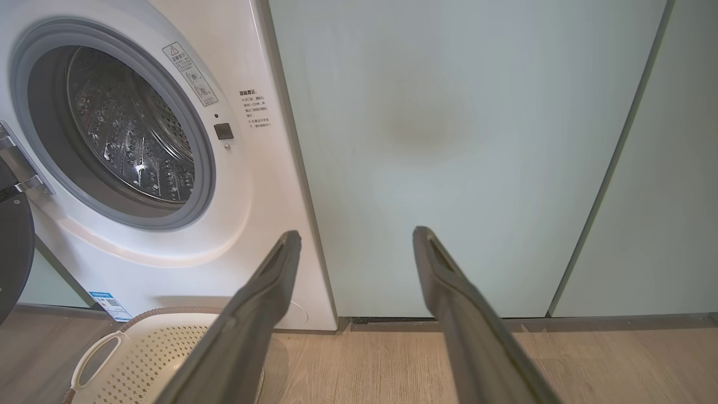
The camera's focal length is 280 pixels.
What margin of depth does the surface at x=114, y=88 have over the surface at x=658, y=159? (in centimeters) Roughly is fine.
~8 cm
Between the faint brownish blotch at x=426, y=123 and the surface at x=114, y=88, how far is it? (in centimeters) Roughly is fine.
~49 cm
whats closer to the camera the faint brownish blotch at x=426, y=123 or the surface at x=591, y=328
the faint brownish blotch at x=426, y=123
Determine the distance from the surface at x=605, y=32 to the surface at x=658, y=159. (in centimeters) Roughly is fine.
~19 cm
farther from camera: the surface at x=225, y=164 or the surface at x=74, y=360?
the surface at x=74, y=360
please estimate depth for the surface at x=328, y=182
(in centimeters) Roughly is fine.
~40 cm
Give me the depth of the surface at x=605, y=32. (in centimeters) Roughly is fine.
~28 cm
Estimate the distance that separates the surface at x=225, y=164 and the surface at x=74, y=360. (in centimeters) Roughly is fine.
~72 cm
